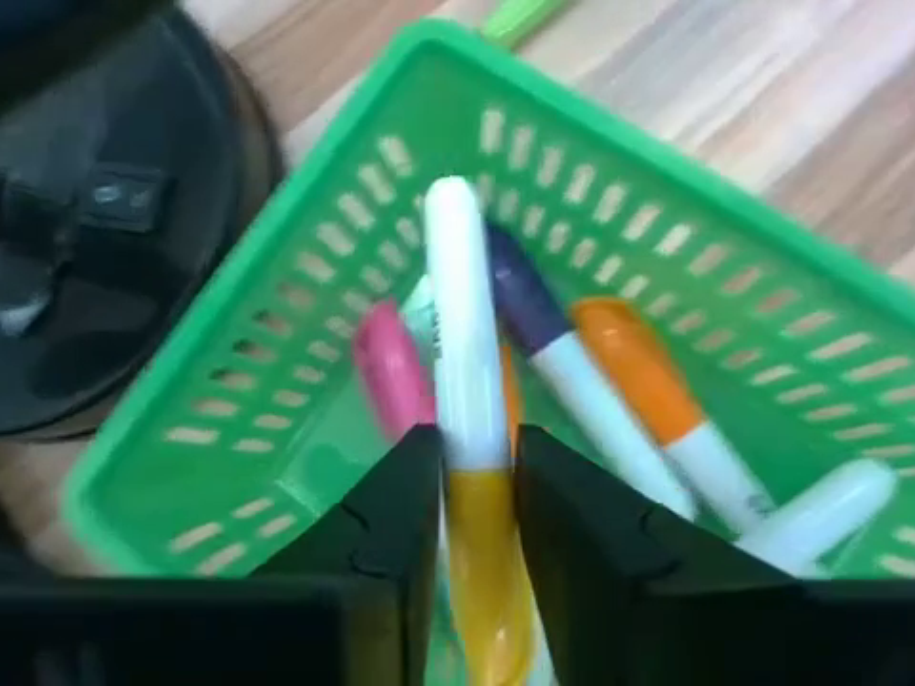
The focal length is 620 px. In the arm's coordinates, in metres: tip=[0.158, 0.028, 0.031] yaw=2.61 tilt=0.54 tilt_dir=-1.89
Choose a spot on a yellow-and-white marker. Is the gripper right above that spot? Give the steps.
Yellow-and-white marker: pixel (460, 363)
Going straight down, the gripper lands at: (480, 457)
Offset right in the image: about -0.003 m
Offset up in the image: about 0.015 m
Image right, in the arm's axes = (cos(yaw), sin(yaw)) = (cos(2.61), sin(2.61)) = (-0.862, 0.507)
Image up, in the arm's axes = (-sin(yaw), cos(yaw)) = (-0.507, -0.862)
Move = offset right * image right + offset up * image up = -0.003 * (-0.862, 0.507) + 0.015 * (-0.507, -0.862) = (-0.005, -0.014) m
New position = tip + move = (0.158, 0.028) + (-0.005, -0.014) = (0.153, 0.014) m
Length of the move = sqrt((-0.005)^2 + (-0.014)^2) = 0.015 m
Lined up (within 0.02 m)? 0.015 < 0.02, so yes
